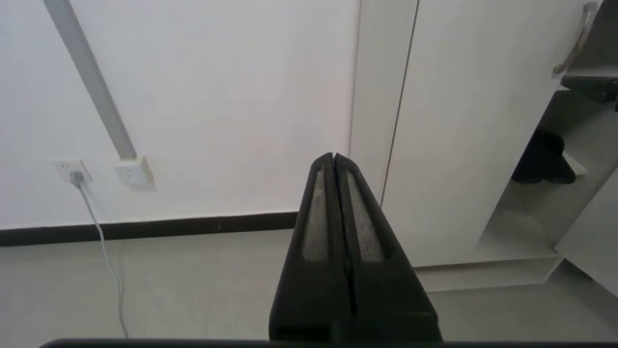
<question>i need the depth for the spot at [234, 82]
[millimeters] A rough figure will do. Return JSON.</question>
<answer>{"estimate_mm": 573}</answer>
<question>How much farther from the viewer is the spot at [131, 35] than the spot at [481, 90], in millimeters? A rough figure will do. Return JSON.</question>
<answer>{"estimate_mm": 136}</answer>
<question>Which is nearer in depth, the spot at [119, 105] or the spot at [238, 167]? Return JSON.</question>
<answer>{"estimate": "spot at [119, 105]"}</answer>
<question>Along the viewing direction, how far away is the spot at [88, 134], in millimeters? A rough figure will do. Return JSON.</question>
<answer>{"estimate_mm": 607}</answer>
<question>Along the viewing direction, how far away is the spot at [218, 290], in millimeters? A rough figure will do. Return JSON.</question>
<answer>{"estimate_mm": 699}</answer>
<question>How far are the spot at [88, 134] and the spot at [218, 290] from each other, in millimeters? A rough figure will do. Return JSON.</question>
<answer>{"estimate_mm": 418}</answer>
<question>Tell me the distance between the spot at [131, 35] and the spot at [481, 90]. [millimeters] A rough figure will do. Return JSON.</question>
<answer>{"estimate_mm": 534}</answer>
